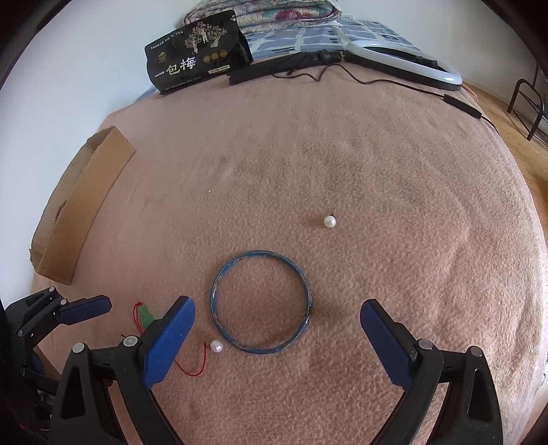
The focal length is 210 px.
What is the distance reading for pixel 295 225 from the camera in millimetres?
153

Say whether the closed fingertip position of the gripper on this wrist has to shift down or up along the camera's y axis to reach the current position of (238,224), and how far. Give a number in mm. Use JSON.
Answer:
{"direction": "up", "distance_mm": 47}

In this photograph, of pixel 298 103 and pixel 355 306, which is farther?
pixel 298 103

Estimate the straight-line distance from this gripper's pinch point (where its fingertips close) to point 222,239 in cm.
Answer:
6.3

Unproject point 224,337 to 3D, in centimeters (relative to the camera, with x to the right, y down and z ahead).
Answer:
(-3.5, 6.8, 12.9)

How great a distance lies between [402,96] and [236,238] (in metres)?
0.287

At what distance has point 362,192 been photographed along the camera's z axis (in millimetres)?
152

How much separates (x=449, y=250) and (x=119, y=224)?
33.4cm

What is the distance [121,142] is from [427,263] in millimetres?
411

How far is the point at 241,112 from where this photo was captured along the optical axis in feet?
0.792

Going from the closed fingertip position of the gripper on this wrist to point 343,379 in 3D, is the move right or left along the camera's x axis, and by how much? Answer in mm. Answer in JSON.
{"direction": "right", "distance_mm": 41}

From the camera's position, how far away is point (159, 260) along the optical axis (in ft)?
0.551

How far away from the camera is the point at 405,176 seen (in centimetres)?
15.0

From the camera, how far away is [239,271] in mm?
147

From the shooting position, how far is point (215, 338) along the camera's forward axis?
131mm

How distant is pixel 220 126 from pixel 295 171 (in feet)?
0.456

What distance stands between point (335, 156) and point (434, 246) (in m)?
0.113

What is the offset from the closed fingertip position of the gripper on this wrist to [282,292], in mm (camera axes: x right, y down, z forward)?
(3, -1, 6)

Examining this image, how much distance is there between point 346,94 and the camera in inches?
8.58

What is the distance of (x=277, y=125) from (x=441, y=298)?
0.739 feet

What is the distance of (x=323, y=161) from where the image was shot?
0.174 meters

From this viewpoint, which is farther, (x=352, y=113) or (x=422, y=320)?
(x=352, y=113)

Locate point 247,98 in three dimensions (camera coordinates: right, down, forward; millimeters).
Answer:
(-42, -205, 259)

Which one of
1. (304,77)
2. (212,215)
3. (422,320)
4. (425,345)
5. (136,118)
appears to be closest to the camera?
(425,345)

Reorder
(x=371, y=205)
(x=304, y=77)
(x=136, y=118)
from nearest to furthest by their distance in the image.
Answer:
(x=371, y=205), (x=304, y=77), (x=136, y=118)

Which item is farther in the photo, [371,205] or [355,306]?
[371,205]

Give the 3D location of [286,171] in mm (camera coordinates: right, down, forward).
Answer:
(9, -58, 177)
